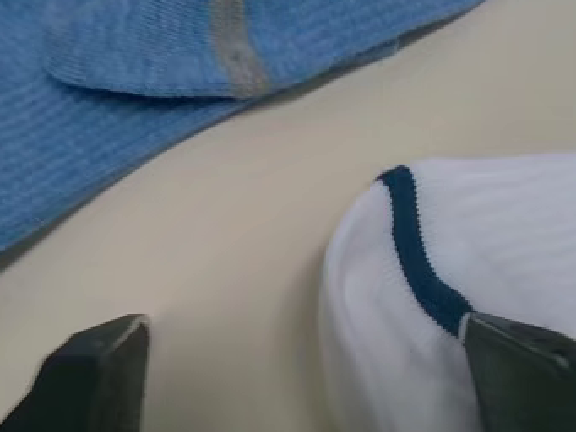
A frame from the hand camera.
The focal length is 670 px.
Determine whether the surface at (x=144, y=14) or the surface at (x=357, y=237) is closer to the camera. The surface at (x=357, y=237).
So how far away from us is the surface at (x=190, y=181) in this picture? 14.5 cm.
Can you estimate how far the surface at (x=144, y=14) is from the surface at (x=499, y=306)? 9.1 cm.
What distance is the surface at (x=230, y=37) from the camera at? 14.6 cm.
